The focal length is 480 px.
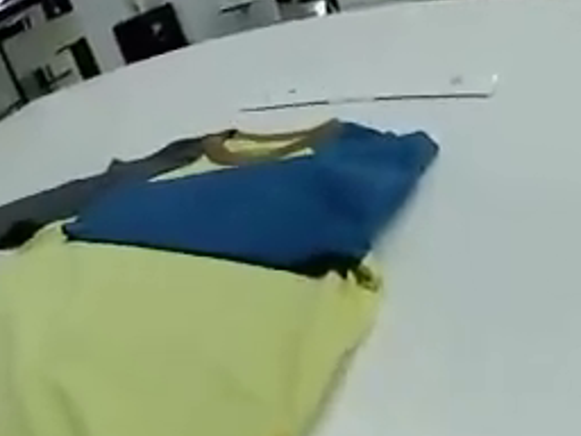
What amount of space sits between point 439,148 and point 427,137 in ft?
0.044

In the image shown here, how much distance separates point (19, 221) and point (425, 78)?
0.470 m

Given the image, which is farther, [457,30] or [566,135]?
[457,30]

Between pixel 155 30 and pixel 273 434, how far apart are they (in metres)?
2.799

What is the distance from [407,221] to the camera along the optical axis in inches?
10.94

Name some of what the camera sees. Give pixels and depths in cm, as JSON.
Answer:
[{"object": "thin strip", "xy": [375, 94], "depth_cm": 47.1}]

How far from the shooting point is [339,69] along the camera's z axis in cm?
59.0

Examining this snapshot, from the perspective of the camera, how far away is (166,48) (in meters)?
2.642

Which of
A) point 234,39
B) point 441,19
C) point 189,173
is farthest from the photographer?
point 234,39

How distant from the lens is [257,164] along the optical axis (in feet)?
1.269

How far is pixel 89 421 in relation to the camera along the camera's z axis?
20.3cm

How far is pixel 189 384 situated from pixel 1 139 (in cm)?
124.3

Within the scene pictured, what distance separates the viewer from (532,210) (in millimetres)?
248

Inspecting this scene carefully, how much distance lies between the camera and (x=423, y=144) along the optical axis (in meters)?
0.326

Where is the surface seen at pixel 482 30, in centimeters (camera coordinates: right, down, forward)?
(26.6, -26.2, 59.0)

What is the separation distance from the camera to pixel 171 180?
42.0 cm

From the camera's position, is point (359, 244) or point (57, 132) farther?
point (57, 132)

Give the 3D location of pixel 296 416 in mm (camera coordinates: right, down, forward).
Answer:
(3, 78, 178)
